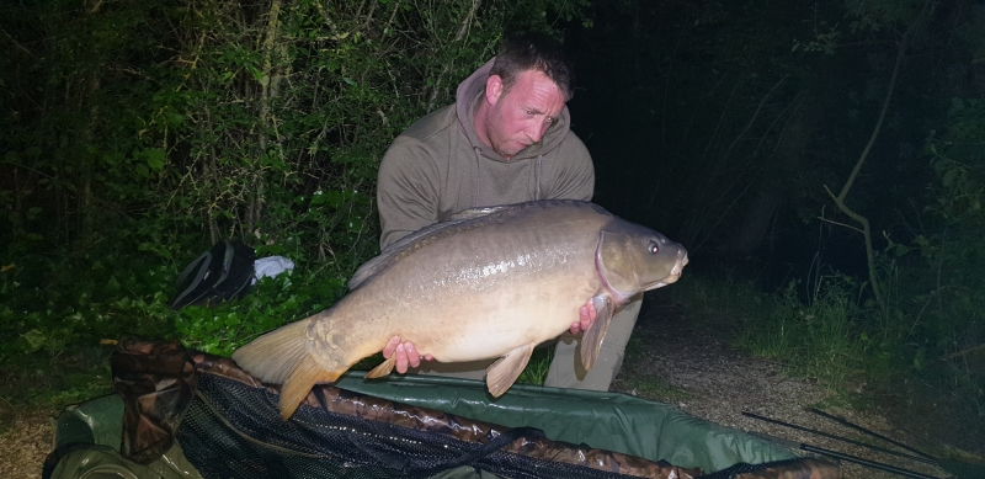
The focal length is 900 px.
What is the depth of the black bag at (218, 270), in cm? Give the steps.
Edges: (176, 281), (254, 267)
True span ≈ 32.3 cm
Span in pixels = √((254 - 176)² + (281 - 267)²) = 79 px
Depth = focal length · true span / span in pixels = 900 · 32.3 / 79 = 368.0 cm
